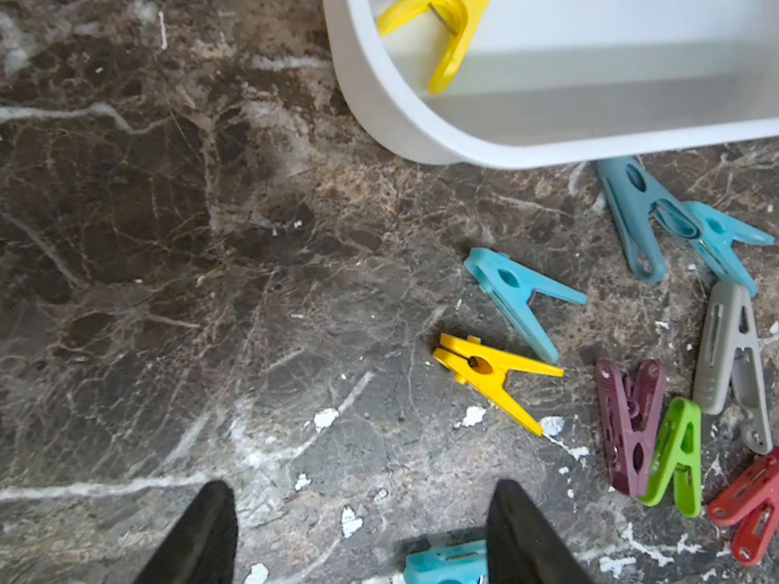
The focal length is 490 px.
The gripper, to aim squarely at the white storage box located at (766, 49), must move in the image up.
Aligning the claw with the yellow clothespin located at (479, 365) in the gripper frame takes 5.0cm to the right and 4.8cm down.
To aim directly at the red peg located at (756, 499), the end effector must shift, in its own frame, down.
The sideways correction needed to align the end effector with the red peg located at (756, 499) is 19.0cm to the right.
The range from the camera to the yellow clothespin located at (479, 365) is 20.0cm.
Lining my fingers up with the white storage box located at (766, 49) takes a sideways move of 20.3cm to the right.
